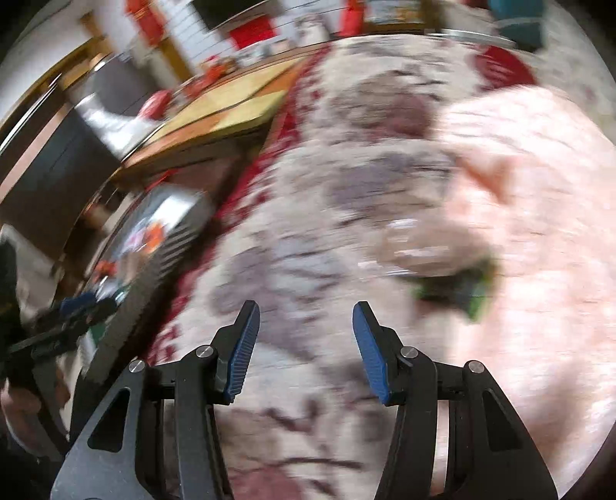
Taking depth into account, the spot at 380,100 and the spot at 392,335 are 36 centimeters apart.
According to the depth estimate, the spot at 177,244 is 28 centimeters from the camera.
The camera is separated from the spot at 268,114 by 49 centimeters.
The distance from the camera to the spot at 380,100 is 30 centimeters.
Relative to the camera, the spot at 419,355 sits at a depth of 7 centimeters.
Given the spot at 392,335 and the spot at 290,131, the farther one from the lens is the spot at 290,131.
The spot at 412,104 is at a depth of 28 centimeters.
